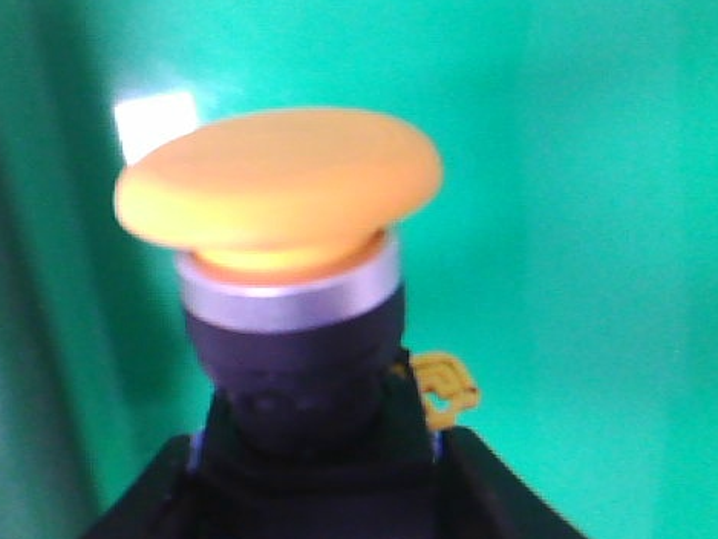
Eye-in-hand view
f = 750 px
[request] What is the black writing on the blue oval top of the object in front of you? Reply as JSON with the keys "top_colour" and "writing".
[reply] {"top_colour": "orange, not blue", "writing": null}
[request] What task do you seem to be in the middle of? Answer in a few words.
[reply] Possibly picking up or placing a small yellow-orange piece
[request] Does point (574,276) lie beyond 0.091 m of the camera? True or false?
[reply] True
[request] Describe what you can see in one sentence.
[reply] A blurry, smooth orange rounded piece sits on a dark cylindrical part with a silvery ring, with a small yellow-orange object beside it and a bright green surface behind.
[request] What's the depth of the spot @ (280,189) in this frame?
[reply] 0.086 m
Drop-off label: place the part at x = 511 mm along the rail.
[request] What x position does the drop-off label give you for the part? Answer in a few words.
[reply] 511 mm
